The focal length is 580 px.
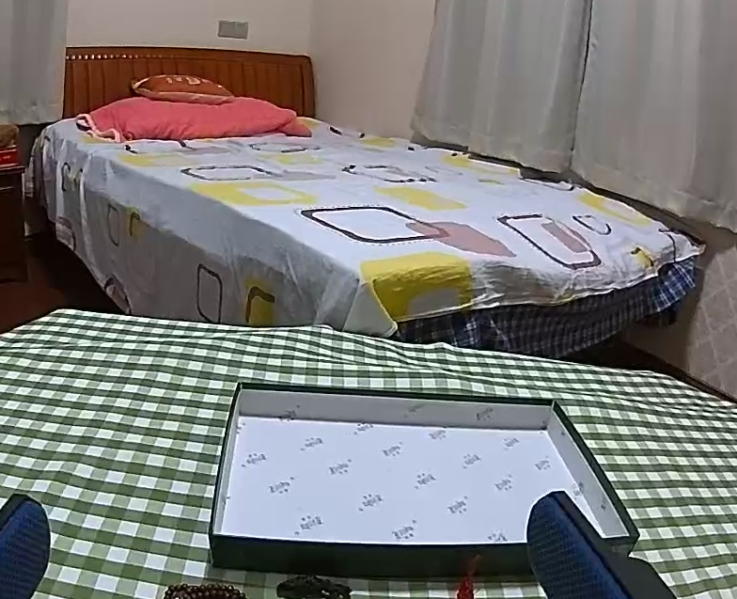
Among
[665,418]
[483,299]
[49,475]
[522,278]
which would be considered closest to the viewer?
[49,475]

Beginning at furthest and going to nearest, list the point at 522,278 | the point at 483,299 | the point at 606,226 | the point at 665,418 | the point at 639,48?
the point at 639,48, the point at 606,226, the point at 522,278, the point at 483,299, the point at 665,418

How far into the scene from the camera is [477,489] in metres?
0.490

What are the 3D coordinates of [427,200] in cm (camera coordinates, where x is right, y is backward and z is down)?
(14.1, -136.1, -23.3)

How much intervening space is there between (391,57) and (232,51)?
82.0 cm

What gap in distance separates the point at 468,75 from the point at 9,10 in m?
1.935

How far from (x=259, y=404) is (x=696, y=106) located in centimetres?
169.1

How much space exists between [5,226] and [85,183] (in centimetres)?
57.6

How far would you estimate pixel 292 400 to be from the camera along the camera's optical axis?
21.86 inches

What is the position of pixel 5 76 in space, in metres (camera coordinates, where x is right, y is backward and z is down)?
(-1.484, -1.963, -0.977)

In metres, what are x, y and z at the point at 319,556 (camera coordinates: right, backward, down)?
(-0.030, -0.365, 0.173)

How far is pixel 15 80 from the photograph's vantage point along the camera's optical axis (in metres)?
1.997

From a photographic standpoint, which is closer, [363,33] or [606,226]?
[606,226]

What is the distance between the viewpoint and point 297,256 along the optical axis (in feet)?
2.930

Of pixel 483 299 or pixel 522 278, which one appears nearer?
pixel 483 299

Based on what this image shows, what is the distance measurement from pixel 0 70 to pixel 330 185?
5.539ft

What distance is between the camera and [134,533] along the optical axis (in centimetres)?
38.2

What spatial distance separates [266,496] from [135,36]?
8.569 ft

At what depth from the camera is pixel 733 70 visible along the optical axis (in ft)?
4.782

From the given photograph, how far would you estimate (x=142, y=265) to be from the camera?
134.9cm

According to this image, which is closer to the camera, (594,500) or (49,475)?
(49,475)

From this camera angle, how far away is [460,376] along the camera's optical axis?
2.159 feet

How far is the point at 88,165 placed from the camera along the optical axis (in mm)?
1668
